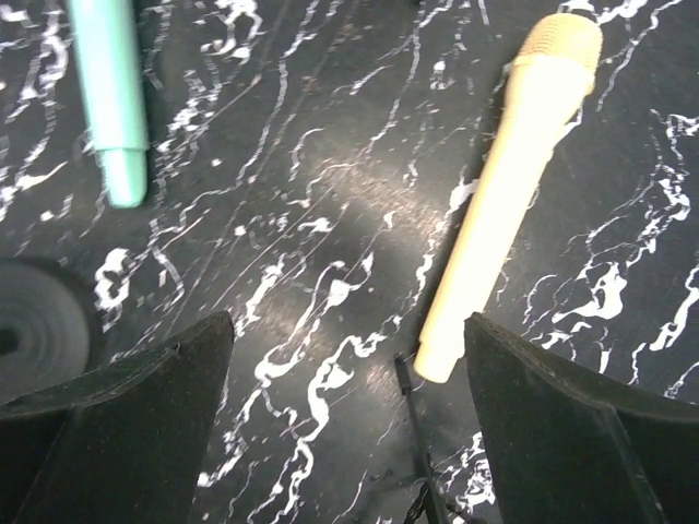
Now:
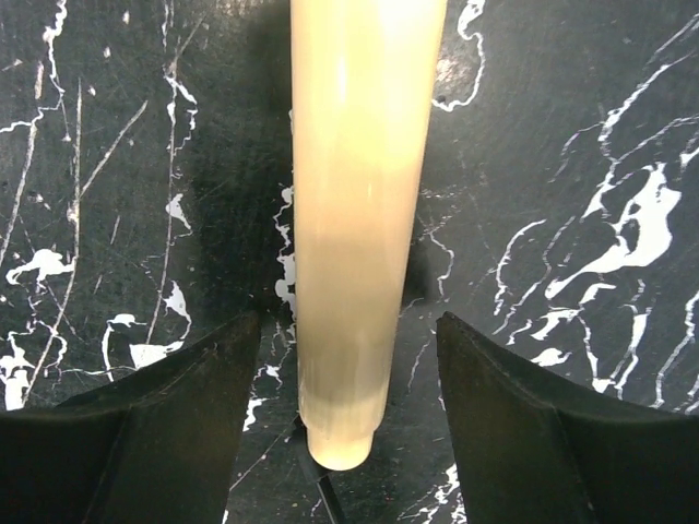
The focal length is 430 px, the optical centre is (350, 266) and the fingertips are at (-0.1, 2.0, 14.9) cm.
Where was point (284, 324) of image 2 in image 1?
[414, 292]
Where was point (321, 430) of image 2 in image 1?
[432, 344]
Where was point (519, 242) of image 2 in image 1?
[541, 284]
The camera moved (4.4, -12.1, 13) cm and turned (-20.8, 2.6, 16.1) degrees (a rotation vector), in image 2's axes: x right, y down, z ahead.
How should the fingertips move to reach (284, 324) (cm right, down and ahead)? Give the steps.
Same point in image 1: (414, 292)
Lens distortion: small
Corrected for the turn = (414, 292) rotated by (20.8, -2.6, -16.1) degrees = (379, 117)
Parallax in y = 117 - 324 = -207 px
Pixels from centre = 117 - 266 = -149 px
Depth = (focal length * move down - pixels from centre * move ahead) / parallax = (430 * (-12.1) - (-149) * 13) / (-207) = (-5203 - (-1937)) / (-207) = -3266 / (-207) = 15.8 cm
Right of the camera = (x - centre x) * depth / focal length = (284 - 350) * 15.8 / 430 = -2.4 cm
Down from the camera = (y - centre y) * depth / focal length = (324 - 266) * 15.8 / 430 = 2.1 cm
Offset = (right, down, depth) - fingertips = (-2.4, 2.1, 15.8) - (-0.1, 2.0, 14.9) = (-2.3, 0.1, 0.9) cm
If I closed now, would that point be between the fingertips? maybe
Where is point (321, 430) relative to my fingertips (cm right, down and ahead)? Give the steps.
Same point in image 1: (432, 344)
Lens distortion: small
Corrected for the turn = (432, 344) rotated by (20.8, -2.6, -16.1) degrees = (409, 165)
Parallax in y = 165 - 430 = -265 px
Pixels from centre = 165 - 266 = -101 px
Depth = (focal length * move down - pixels from centre * move ahead) / parallax = (430 * (-12.1) - (-101) * 13) / (-265) = (-5203 - (-1313)) / (-265) = -3890 / (-265) = 14.7 cm
Right of the camera = (x - centre x) * depth / focal length = (321 - 350) * 14.7 / 430 = -1.0 cm
Down from the camera = (y - centre y) * depth / focal length = (430 - 266) * 14.7 / 430 = 5.6 cm
Offset = (right, down, depth) - fingertips = (-1.0, 5.6, 14.7) - (-0.1, 2.0, 14.9) = (-0.9, 3.6, -0.2) cm
If I closed now, would that point be between the fingertips? no
